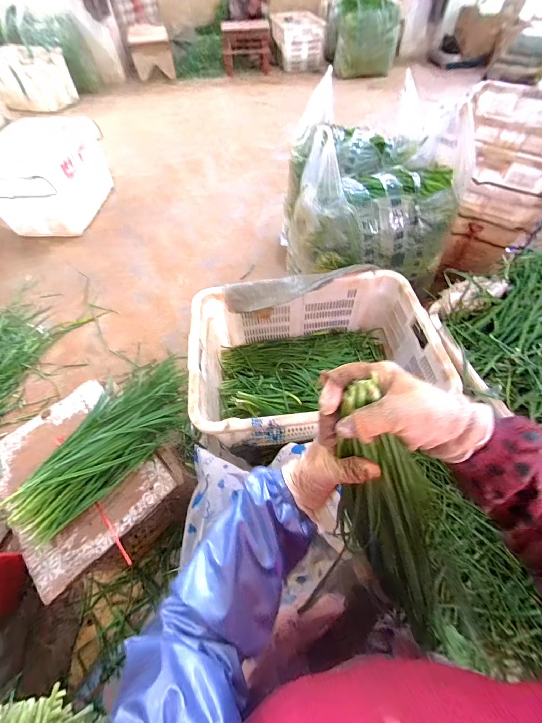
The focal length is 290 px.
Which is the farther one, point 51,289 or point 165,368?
point 51,289

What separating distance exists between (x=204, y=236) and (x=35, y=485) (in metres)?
1.319

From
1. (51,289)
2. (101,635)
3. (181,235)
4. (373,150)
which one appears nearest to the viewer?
(101,635)

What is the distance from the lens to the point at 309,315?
3.390 feet

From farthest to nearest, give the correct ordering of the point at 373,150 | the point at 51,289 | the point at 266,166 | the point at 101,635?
the point at 266,166
the point at 51,289
the point at 373,150
the point at 101,635

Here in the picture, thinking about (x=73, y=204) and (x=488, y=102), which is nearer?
(x=488, y=102)

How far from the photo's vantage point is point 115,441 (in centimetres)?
66.9

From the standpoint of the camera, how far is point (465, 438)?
26.2 centimetres

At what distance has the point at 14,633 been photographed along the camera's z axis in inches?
27.03

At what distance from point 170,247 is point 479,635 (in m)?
1.786

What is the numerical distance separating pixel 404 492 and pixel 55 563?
69.7 cm

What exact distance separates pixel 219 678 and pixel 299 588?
9.56 inches

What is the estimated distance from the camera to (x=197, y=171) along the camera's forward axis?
1809 millimetres

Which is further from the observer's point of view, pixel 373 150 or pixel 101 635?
pixel 373 150

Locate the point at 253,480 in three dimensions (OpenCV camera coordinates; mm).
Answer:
(-19, 134, 322)

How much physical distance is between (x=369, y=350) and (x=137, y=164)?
1.895 m

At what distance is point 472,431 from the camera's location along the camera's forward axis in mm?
258

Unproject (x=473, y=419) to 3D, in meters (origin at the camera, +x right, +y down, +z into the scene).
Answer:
(0.182, 0.052, 0.258)

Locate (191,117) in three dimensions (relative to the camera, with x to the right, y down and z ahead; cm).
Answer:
(-59.3, -182.2, 215.0)

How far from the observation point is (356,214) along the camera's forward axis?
836mm

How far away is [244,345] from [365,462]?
81.8cm

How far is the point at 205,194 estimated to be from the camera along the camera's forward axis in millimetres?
1696

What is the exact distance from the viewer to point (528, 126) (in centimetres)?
110.2
